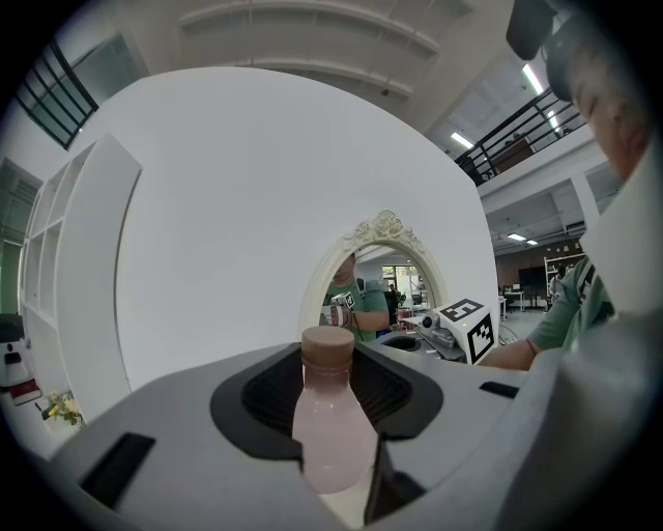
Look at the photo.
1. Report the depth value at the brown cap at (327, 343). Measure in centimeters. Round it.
About 9 cm
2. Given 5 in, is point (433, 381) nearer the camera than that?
Yes
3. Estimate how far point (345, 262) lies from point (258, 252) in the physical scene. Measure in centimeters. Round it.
About 24 cm
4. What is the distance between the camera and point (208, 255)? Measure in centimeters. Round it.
About 37 cm
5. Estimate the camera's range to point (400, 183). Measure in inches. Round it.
About 21 in
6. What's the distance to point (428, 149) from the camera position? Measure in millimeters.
About 642 mm
